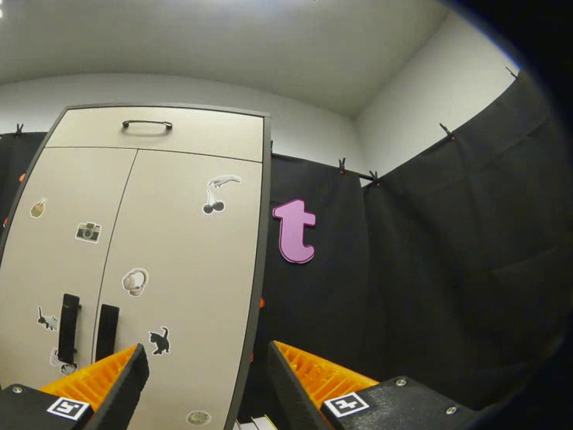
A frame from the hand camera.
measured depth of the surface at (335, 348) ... 76.5 cm
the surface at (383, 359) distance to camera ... 81.9 cm
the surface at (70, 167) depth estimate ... 37.4 cm
